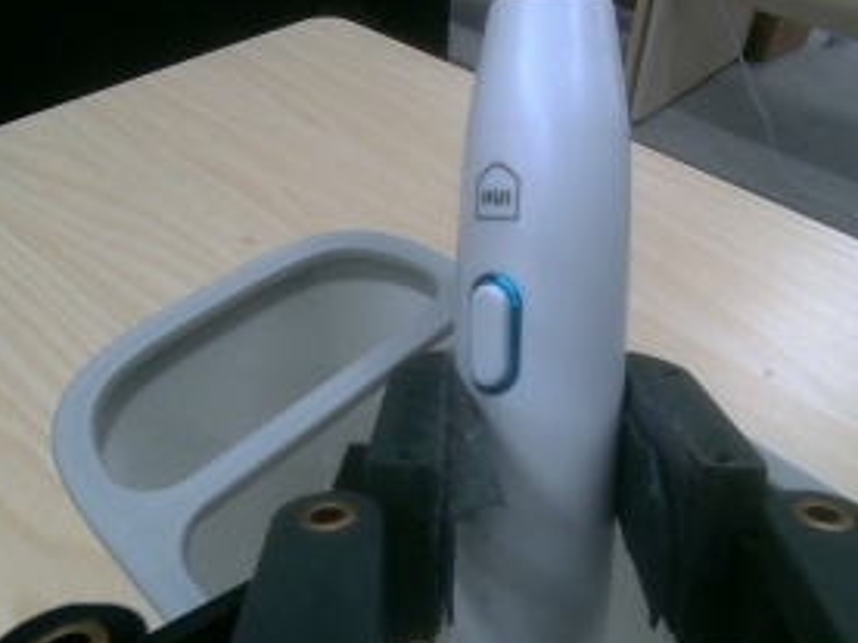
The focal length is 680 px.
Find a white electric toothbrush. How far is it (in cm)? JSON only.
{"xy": [545, 237], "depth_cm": 8.7}
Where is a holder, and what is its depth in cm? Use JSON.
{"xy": [203, 402], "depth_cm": 13.0}
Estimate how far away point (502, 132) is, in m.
0.088
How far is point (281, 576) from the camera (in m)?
0.060
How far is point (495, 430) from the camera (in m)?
0.090
